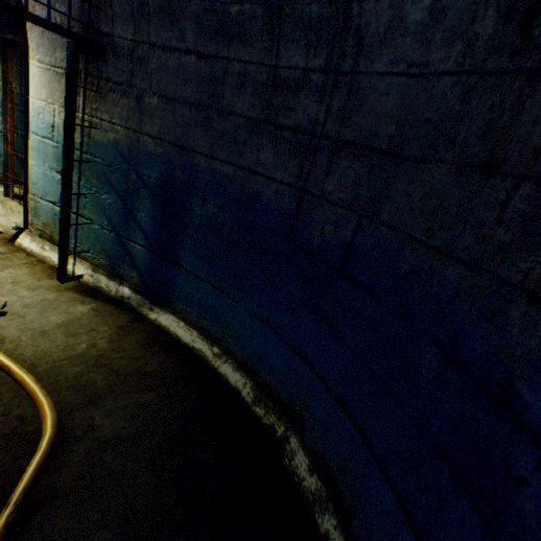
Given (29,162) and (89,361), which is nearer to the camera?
(89,361)

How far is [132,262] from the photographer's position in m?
3.29

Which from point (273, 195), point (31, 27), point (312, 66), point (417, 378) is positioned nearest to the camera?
point (417, 378)

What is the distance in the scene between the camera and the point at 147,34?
2644 millimetres

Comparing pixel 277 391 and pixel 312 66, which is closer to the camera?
pixel 312 66

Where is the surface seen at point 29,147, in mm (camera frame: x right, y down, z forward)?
(-2554, -1301, 3602)

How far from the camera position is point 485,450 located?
3.50 ft

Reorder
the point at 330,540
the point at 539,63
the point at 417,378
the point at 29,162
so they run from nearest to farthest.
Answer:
the point at 539,63 < the point at 417,378 < the point at 330,540 < the point at 29,162

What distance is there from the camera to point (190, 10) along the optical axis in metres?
2.39

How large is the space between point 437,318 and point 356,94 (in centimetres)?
124

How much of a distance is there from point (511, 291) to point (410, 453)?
2.53ft

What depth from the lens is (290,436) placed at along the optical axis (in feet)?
7.14

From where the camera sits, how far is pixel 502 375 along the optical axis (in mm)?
1059

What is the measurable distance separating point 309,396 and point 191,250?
1.55 meters

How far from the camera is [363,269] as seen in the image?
1.75 metres

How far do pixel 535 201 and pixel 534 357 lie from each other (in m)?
0.49

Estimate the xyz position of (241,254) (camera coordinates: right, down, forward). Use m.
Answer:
(-0.22, -0.12, 2.55)

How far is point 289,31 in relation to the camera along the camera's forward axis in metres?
2.02

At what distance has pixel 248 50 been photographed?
2248mm

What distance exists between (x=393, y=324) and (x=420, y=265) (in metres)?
0.30

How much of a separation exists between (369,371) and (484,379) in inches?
24.1

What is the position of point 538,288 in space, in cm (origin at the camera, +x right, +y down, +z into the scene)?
(81, 6, 100)

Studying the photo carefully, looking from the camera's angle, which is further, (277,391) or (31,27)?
(31,27)
